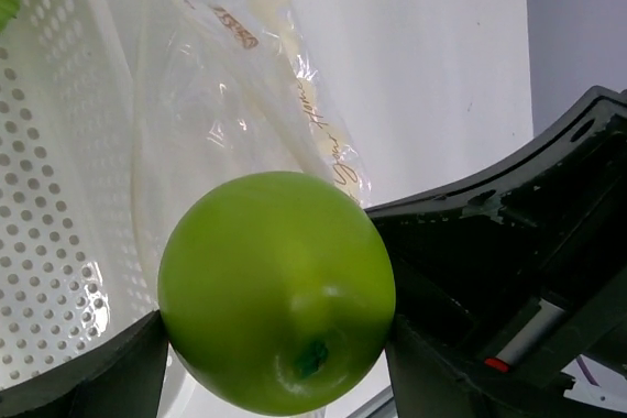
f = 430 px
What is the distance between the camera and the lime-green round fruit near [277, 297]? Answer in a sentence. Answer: The lime-green round fruit near [277, 297] appears at a camera distance of 0.115 m.
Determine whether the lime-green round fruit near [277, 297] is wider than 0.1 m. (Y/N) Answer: N
